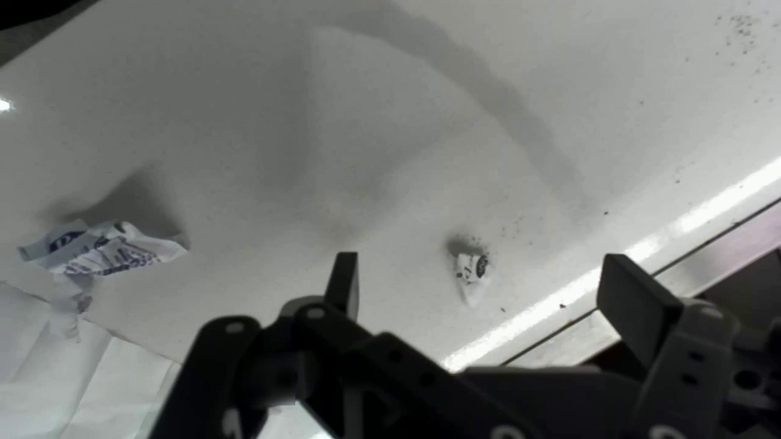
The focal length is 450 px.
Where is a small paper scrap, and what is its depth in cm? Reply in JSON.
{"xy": [473, 267], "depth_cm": 18.2}
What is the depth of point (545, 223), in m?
0.181
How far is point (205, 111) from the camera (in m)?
0.167
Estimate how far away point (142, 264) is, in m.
0.166
